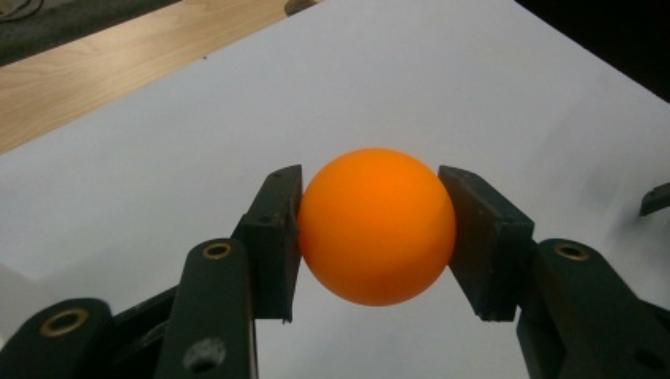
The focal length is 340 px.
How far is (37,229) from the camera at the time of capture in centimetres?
22.8

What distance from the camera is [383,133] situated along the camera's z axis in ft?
1.039

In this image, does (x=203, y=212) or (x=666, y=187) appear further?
(x=666, y=187)

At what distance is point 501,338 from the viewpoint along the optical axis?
248 mm

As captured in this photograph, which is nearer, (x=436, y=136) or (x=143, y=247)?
(x=143, y=247)

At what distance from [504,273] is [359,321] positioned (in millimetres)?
177

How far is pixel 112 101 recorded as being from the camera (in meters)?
0.281

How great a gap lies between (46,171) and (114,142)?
48 millimetres

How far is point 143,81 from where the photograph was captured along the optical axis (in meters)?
0.318

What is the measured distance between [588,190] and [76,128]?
0.456 m

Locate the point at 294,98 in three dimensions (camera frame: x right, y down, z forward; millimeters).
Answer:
(-37, -84, 317)

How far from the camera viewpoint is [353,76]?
13.53 inches

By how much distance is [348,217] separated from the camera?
82mm

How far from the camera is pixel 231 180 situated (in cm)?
26.8

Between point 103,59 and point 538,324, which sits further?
point 103,59

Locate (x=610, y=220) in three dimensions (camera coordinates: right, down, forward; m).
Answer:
(0.259, 0.029, 0.320)

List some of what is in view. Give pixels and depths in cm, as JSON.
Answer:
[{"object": "orange ball", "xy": [376, 226], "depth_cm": 7.9}]

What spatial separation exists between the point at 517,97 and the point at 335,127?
0.214 meters
